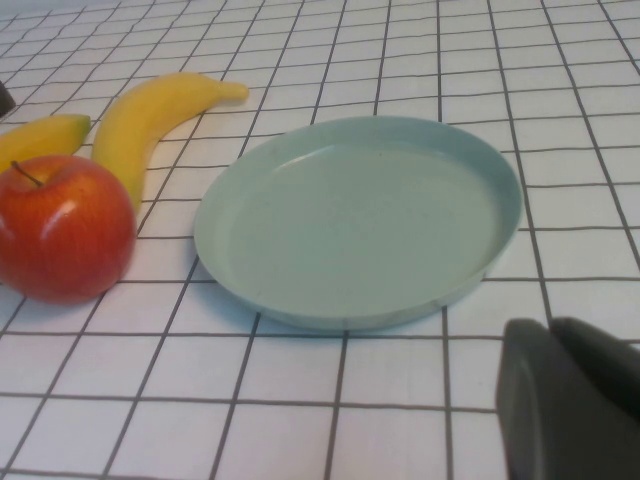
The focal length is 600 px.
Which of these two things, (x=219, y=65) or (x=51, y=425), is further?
(x=219, y=65)

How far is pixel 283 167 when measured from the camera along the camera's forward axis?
422 mm

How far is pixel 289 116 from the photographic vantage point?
1.602ft

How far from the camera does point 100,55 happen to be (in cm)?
65.5

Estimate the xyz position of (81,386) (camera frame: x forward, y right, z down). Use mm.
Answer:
(304, -117, 66)

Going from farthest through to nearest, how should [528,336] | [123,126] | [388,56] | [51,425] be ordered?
[388,56] → [123,126] → [51,425] → [528,336]

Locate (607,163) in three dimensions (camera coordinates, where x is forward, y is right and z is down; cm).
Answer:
(38.3, 18.1, -5.6)

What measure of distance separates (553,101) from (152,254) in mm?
307

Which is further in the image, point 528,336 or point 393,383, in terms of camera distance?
point 393,383

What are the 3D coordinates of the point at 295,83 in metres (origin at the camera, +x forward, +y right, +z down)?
(0.533, -0.020, -0.149)

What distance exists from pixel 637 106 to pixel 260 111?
0.924ft

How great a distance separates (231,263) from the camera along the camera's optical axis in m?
0.355

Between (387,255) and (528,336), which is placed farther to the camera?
(387,255)

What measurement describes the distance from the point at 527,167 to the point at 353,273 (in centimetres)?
14.4

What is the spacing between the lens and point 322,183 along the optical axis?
15.93 inches

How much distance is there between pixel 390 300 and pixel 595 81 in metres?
0.275

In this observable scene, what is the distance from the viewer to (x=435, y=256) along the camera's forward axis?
1.101 feet

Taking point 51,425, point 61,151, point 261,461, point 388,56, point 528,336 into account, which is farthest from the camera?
point 388,56

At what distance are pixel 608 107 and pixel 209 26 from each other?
16.99 inches

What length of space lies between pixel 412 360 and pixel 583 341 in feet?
0.611

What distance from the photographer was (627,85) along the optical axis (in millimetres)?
454

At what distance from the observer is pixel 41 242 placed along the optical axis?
30.1cm

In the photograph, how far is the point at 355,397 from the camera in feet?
0.904
